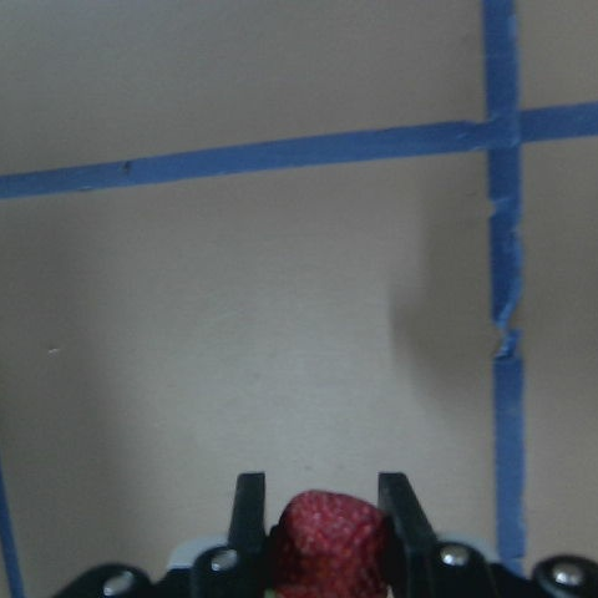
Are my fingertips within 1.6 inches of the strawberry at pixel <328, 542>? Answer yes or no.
yes
